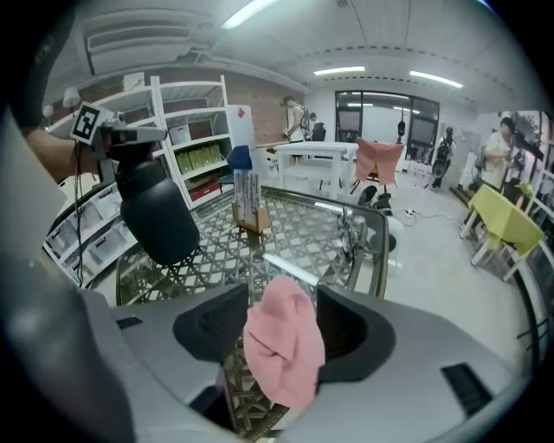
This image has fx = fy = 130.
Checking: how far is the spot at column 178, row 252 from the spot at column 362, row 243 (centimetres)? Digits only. 39.9
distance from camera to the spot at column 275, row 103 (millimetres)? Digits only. 2908
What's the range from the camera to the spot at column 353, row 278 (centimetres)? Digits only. 20.4
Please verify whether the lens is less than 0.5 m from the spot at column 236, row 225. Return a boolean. True
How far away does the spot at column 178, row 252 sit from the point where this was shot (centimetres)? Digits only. 23.6
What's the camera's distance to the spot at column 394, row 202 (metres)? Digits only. 1.591
